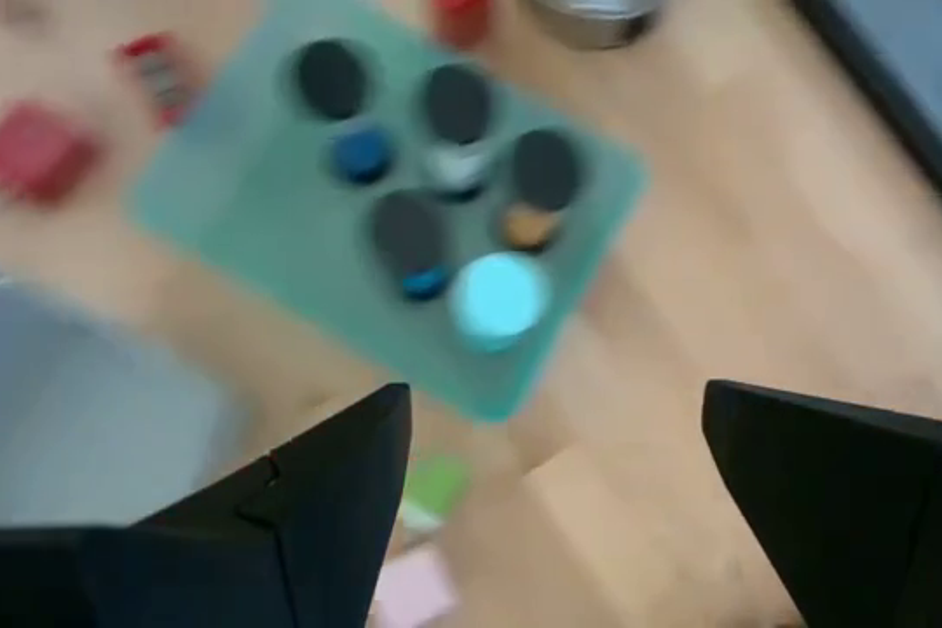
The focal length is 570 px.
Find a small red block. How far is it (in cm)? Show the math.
Pixel: (32, 157)
Endpoints: (1, 189), (67, 119)
Span in pixels = √((67 - 1)² + (189 - 119)²) = 96 px
Physical span ≈ 5.8 cm
Depth = focal length · physical span / span in pixels = 570 · 5.8 / 96 = 34.4 cm
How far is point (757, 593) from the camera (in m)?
0.379
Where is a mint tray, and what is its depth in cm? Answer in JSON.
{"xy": [238, 194], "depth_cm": 38.8}
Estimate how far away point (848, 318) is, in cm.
41.7
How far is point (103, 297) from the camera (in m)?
0.370
